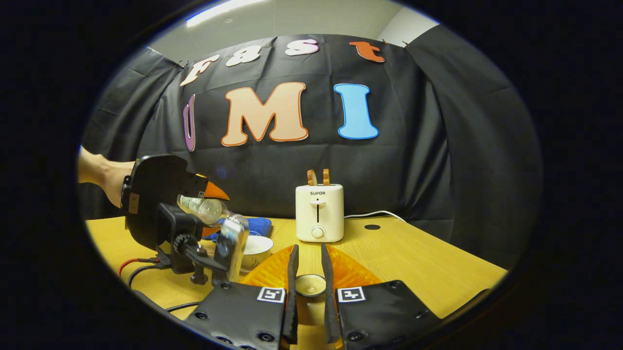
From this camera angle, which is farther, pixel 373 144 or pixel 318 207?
pixel 373 144

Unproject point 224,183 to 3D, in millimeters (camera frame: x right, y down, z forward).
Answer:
(-421, 24, 668)

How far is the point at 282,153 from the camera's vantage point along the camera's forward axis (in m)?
0.629

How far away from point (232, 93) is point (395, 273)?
97.9 centimetres

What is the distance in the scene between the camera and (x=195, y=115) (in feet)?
2.020

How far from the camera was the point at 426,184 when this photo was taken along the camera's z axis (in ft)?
1.769

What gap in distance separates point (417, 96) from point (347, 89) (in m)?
0.366

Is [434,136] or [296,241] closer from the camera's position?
[296,241]

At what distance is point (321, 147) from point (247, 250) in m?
0.508

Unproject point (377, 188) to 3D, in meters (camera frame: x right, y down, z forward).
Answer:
(0.278, 0.044, 0.607)

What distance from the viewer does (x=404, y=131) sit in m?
0.562

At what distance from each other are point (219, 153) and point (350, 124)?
2.019 ft

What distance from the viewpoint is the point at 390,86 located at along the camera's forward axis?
1.873 ft

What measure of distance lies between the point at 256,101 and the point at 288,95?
0.153 meters

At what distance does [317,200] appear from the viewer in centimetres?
38.5

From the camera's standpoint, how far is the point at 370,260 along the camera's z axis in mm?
274

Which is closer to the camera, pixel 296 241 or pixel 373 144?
pixel 296 241

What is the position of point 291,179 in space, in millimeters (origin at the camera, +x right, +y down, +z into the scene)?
(-81, 0, 645)

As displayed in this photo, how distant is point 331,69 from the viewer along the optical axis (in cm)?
60.0

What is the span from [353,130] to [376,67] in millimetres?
491

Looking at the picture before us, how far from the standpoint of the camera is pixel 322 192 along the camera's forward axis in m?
0.383

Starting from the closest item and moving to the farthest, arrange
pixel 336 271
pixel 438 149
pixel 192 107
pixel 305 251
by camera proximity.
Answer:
pixel 336 271
pixel 305 251
pixel 438 149
pixel 192 107

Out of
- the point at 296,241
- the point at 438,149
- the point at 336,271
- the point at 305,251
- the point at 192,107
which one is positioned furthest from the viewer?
the point at 192,107
